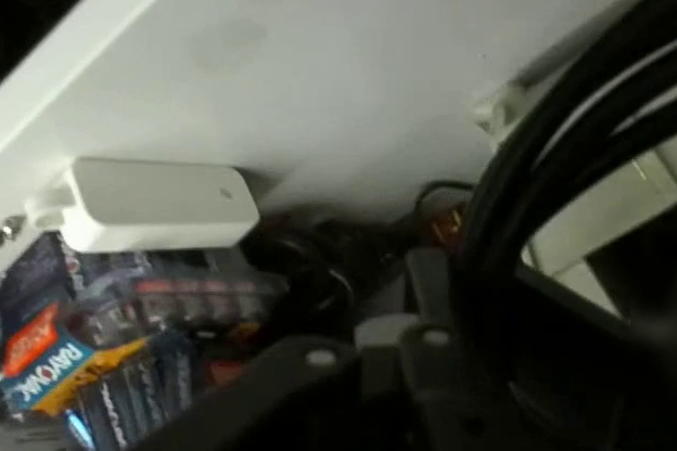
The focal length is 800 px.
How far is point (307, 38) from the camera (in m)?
0.248
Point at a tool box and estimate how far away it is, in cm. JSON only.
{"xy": [575, 253], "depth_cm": 27.0}
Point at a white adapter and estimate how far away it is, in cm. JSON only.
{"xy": [164, 204], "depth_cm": 26.6}
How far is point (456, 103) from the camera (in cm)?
32.6
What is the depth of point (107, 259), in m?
0.265
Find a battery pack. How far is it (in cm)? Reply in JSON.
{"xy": [49, 364], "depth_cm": 26.4}
